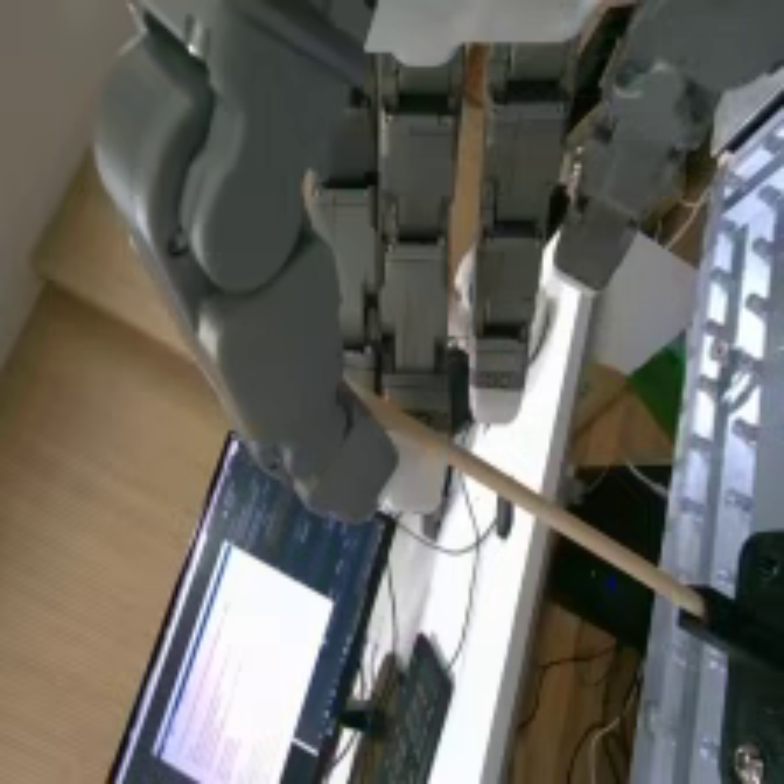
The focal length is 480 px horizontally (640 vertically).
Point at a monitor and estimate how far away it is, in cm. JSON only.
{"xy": [253, 663], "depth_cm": 79.8}
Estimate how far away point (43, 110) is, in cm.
207.6
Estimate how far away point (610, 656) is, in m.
1.35
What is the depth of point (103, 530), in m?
2.33
